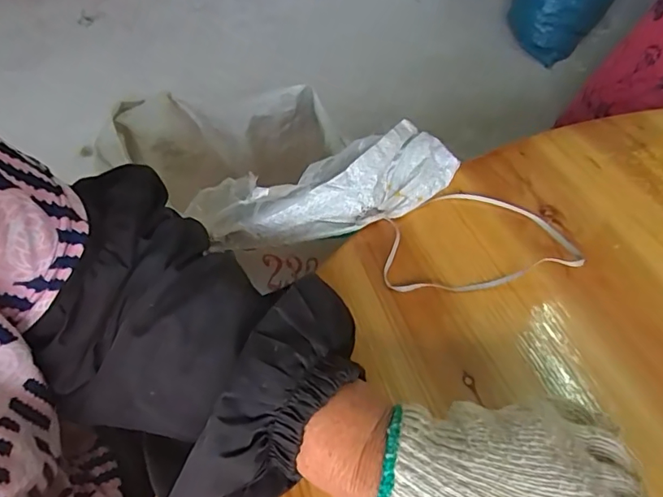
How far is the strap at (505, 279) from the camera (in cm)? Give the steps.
Edges: (385, 259), (585, 259)
Real span ~ 16.0 cm
Span in the image = 585 - 385 = 200 px
Focal length ~ 500 px
Depth = focal length * real span / span in the image = 500 * 16.0 / 200 = 40.0 cm
